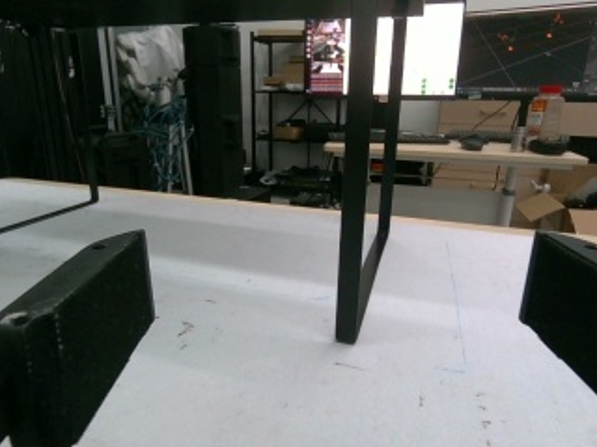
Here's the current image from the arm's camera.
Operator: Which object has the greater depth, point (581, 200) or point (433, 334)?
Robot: Farther: point (581, 200)
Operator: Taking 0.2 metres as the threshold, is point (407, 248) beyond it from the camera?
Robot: Yes.
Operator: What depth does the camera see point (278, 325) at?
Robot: Point (278, 325) sits about 0.244 metres away.
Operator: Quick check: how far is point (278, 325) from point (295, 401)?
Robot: About 0.064 metres, straight-line.
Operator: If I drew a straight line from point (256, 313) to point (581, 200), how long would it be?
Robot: Around 2.294 metres, point to point.
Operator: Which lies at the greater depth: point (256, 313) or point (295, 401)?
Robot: Point (256, 313) is further.
